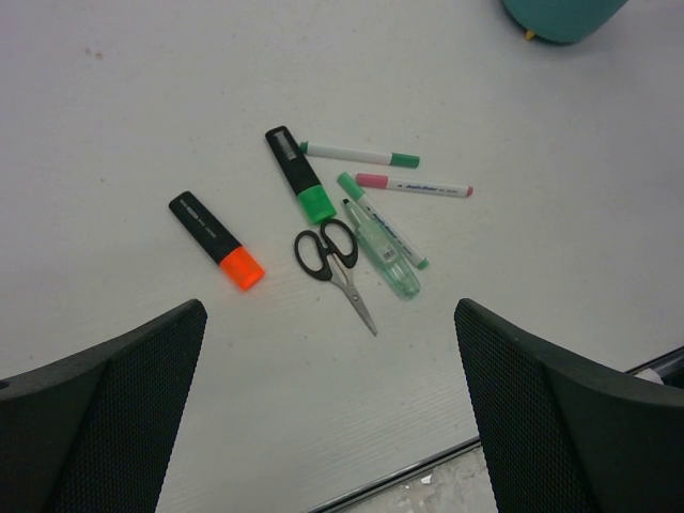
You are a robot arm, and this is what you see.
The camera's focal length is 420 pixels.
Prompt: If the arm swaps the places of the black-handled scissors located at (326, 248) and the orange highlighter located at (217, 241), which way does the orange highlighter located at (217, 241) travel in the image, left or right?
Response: right

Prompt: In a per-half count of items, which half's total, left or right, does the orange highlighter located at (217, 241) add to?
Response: left

